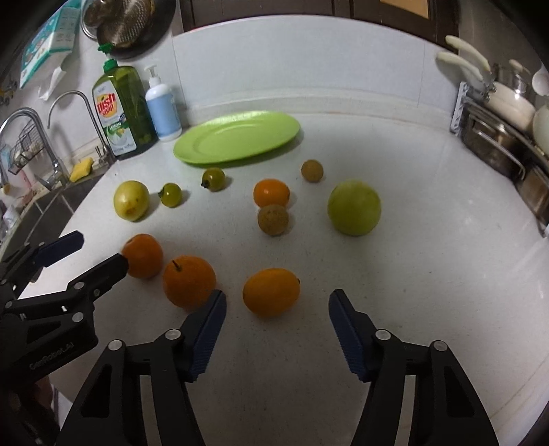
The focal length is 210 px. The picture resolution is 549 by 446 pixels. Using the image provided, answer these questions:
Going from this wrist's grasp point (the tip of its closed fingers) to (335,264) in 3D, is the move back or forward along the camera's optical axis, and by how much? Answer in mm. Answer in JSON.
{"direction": "forward", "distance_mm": 38}

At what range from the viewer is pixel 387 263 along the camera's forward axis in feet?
0.533

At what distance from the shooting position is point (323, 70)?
0.353m

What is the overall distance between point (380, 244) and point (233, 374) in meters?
0.161

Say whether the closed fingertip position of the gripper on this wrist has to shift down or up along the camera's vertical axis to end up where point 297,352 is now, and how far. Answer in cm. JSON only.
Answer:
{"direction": "down", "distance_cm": 4.0}

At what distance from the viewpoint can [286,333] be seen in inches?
5.26

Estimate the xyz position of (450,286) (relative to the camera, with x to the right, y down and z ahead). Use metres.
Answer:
(0.155, 0.046, 0.138)

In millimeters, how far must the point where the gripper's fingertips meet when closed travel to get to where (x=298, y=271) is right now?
41

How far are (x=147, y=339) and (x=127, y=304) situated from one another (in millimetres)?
44

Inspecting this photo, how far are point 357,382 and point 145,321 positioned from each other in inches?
6.58

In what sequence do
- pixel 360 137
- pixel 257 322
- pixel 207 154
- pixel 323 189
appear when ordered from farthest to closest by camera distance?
pixel 360 137 > pixel 207 154 > pixel 323 189 > pixel 257 322

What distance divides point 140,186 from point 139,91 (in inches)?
11.74

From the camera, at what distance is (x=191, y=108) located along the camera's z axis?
16.26 inches

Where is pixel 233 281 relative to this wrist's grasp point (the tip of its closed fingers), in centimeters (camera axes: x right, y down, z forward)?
(-3.6, 0.0, 3.5)

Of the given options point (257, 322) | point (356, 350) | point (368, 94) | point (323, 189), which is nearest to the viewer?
point (356, 350)

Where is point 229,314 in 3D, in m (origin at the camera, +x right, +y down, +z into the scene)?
(-0.035, 0.057, 0.146)

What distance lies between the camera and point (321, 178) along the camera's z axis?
23.5 cm

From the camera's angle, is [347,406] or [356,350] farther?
[347,406]

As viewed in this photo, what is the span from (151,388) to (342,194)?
21.7cm

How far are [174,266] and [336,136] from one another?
0.330 meters

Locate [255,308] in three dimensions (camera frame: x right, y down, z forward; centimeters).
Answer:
(-1.4, 4.6, 12.8)

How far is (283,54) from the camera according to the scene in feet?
1.075

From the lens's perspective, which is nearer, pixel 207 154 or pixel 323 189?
pixel 323 189

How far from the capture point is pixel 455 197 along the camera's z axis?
0.706 ft

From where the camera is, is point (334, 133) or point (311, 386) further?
point (334, 133)

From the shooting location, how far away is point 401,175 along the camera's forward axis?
0.811 ft

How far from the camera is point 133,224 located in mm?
220
